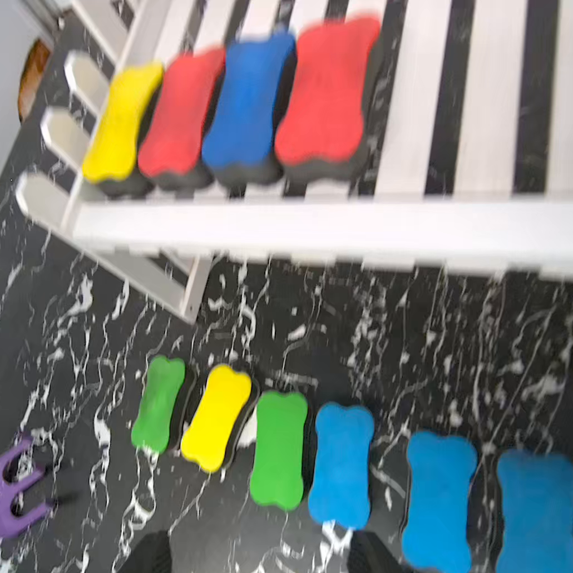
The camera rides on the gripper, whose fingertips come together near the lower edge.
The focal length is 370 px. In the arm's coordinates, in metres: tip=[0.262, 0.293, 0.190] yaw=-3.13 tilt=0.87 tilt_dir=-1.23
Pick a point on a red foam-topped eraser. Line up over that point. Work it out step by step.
Red foam-topped eraser: pixel (322, 128)
Spot straight below the gripper: (354, 510)
Gap right in the image ≈ 0.018 m (measured parallel to the ground, though from here the point appears left of the landing spot)
Gap up in the image ≈ 0.144 m
Image right, in the arm's axes = (cos(yaw), sin(yaw)) = (cos(-3.13), sin(-3.13)) = (-1.000, -0.012)
Image up, in the arm's axes = (-sin(yaw), cos(yaw)) = (0.012, -1.000)
Move = gap right × image right + gap up × image up = 0.018 × (-1.000, -0.012) + 0.144 × (0.012, -1.000) = (-0.016, -0.144) m
Goal = tip + move = (0.262, 0.293) + (-0.016, -0.144) = (0.246, 0.149) m
Distance to move = √((-0.016)² + (-0.144)²) = 0.145 m
Already lined up (within 0.02 m)? 0.145 ≥ 0.02, so no
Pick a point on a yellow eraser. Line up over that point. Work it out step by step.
Yellow eraser: pixel (226, 394)
Spot straight below the gripper: (354, 510)
Gap right in the image ≈ -0.092 m
Gap up in the image ≈ 0.075 m
Image right, in the arm's axes = (cos(yaw), sin(yaw)) = (cos(-3.13), sin(-3.13)) = (-1.000, -0.012)
Image up, in the arm's axes = (-sin(yaw), cos(yaw)) = (0.012, -1.000)
Move = gap right × image right + gap up × image up = -0.092 × (-1.000, -0.012) + 0.075 × (0.012, -1.000) = (0.093, -0.074) m
Goal = tip + move = (0.262, 0.293) + (0.093, -0.074) = (0.355, 0.219) m
Distance to move = √(0.093² + (-0.074)²) = 0.119 m
Already lined up (within 0.02 m)? 0.119 ≥ 0.02, so no
